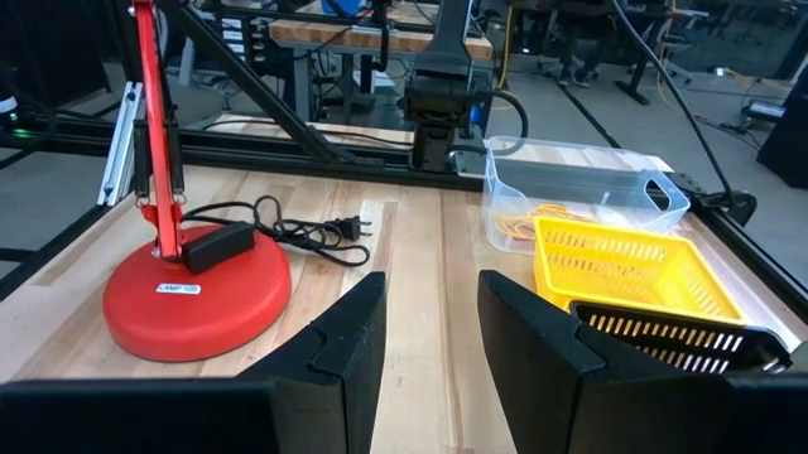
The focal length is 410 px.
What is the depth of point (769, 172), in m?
2.73
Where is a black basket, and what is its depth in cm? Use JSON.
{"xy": [708, 347], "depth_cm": 31.8}
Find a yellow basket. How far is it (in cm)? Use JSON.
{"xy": [619, 266], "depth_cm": 41.2}
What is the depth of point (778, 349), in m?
0.30
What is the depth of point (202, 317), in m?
0.31
